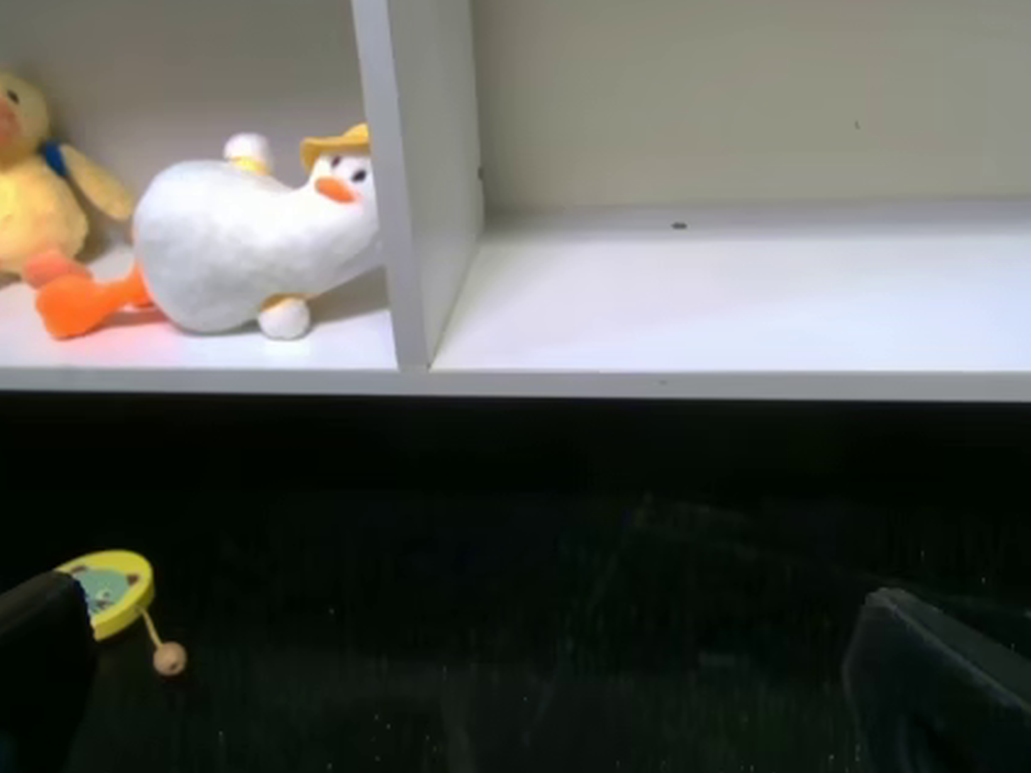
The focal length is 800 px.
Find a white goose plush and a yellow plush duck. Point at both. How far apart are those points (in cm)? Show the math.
White goose plush: at (249, 245), depth ≈ 33.3 cm
Yellow plush duck: at (6, 193), depth ≈ 41.6 cm
Gap across the image ≈ 15.6 cm
Depth gap = 41.6 − 33.3 = 8.3 cm
Straight-line distance = √(gap across the image² + depth gap²) = √(15.6² + 8.3²) = 17.7 cm
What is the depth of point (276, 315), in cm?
34.6
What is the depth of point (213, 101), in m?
0.443
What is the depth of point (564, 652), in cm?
30.0
